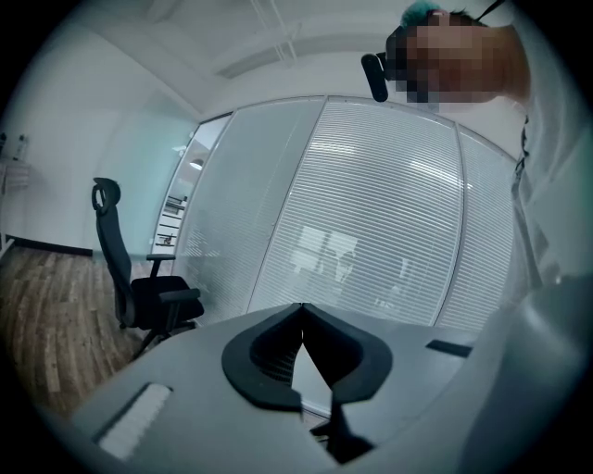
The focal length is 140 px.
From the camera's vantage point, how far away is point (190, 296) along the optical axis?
0.668 meters

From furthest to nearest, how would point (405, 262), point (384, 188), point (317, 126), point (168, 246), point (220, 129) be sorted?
point (168, 246), point (220, 129), point (317, 126), point (384, 188), point (405, 262)

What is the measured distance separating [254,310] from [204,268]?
0.611 metres

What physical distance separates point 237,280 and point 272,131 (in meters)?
1.255

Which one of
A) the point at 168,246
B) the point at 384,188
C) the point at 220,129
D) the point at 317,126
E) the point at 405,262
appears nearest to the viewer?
the point at 405,262

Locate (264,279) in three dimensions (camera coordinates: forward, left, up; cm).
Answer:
(87.1, 21.4, -28.0)

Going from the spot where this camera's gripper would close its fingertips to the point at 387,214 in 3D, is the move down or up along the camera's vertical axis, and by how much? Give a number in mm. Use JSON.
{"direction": "up", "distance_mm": 173}

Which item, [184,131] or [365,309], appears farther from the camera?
[184,131]

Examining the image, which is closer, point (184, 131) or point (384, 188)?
point (384, 188)

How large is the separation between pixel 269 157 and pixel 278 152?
8.5 centimetres

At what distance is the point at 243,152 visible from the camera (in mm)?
1116

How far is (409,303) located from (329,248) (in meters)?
0.533

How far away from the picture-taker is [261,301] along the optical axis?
85.6cm

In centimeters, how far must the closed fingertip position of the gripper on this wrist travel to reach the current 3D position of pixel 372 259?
69.7

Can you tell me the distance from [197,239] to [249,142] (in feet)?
3.378

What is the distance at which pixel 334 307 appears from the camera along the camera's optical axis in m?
0.707

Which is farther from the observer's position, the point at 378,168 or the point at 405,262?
the point at 378,168

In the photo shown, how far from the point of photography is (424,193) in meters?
0.622

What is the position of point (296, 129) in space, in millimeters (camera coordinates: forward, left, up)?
(963, 5, 861)

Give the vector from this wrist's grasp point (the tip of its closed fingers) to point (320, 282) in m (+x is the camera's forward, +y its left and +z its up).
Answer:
(0.646, -0.118, -0.210)

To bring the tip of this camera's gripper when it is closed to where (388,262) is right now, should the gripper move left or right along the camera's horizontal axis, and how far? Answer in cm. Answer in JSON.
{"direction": "right", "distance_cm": 47.0}

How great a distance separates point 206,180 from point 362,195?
1.445 m

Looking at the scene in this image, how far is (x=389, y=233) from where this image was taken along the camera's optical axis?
0.671 metres

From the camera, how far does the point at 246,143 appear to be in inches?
44.15

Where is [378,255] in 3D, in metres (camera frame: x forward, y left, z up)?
(0.675, -0.427, -0.106)

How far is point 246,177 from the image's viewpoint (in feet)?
3.439

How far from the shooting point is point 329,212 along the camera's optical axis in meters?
0.796
